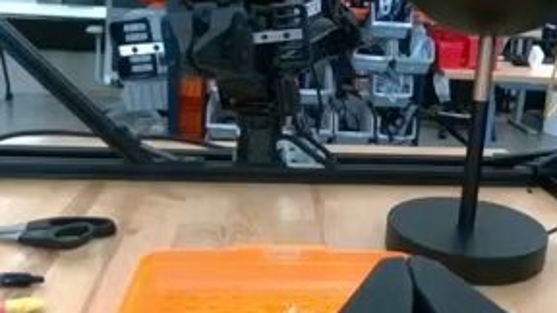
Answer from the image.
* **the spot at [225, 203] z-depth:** 66 centimeters.
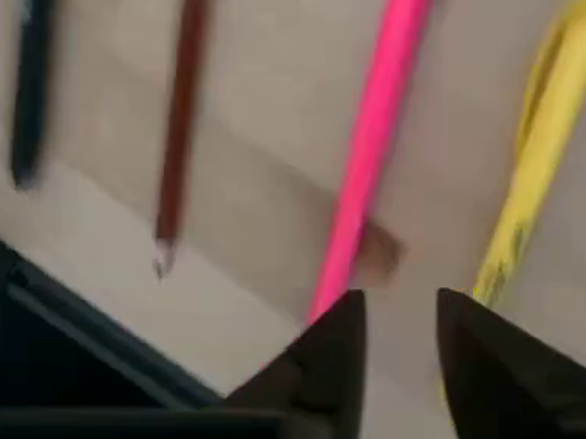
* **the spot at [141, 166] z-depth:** 17 centimeters.
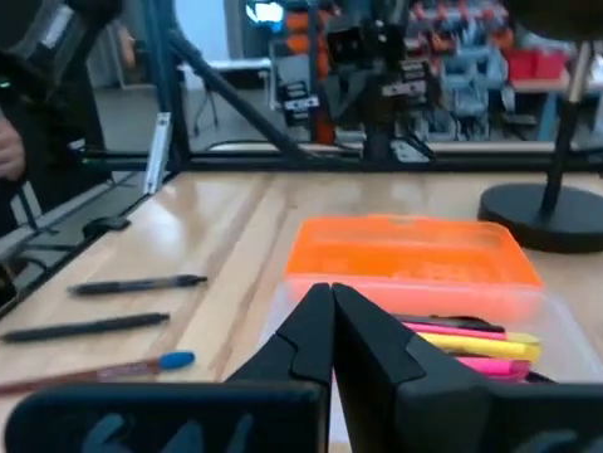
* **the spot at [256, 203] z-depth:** 58 centimeters.
